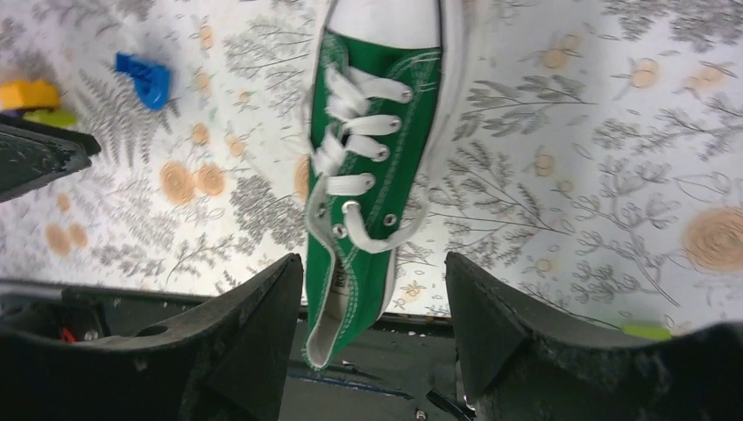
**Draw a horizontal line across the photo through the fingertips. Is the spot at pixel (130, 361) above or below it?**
Below

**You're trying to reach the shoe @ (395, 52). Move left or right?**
Right

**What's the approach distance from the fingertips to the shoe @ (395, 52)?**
11.7 centimeters

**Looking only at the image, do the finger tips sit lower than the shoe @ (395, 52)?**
Yes

